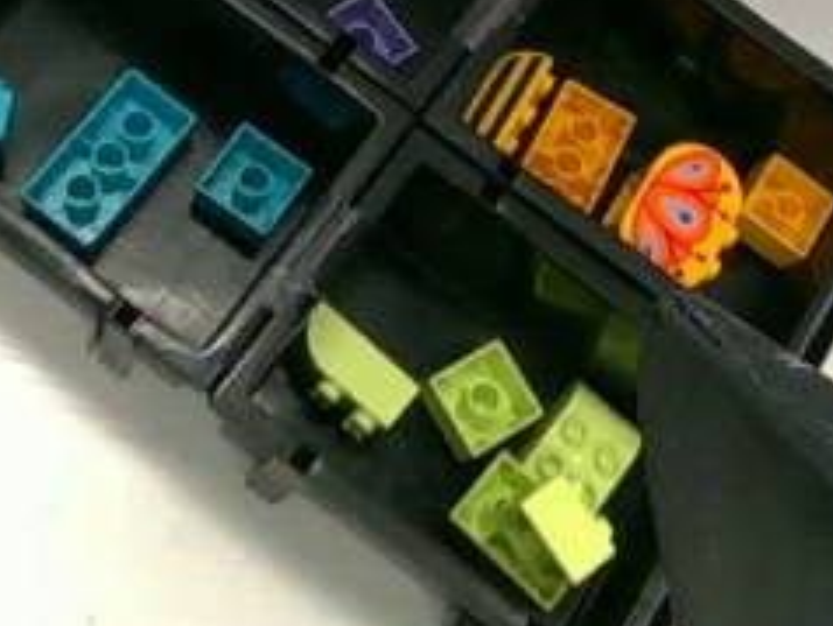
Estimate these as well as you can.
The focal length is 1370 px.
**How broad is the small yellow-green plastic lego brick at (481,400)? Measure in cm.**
Looks like 3.6 cm.

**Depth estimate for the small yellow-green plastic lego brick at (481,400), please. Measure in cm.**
Roughly 49.5 cm from the viewpoint.

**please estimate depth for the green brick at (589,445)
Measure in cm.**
Somewhere near 49.6 cm.

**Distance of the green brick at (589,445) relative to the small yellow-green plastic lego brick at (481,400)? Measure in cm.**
I'd say 4.3 cm.

